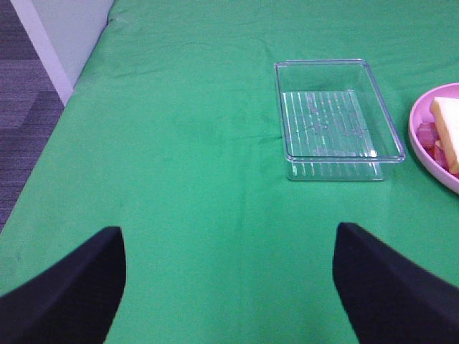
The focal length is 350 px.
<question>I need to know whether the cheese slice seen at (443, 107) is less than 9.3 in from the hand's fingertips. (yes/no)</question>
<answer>no</answer>
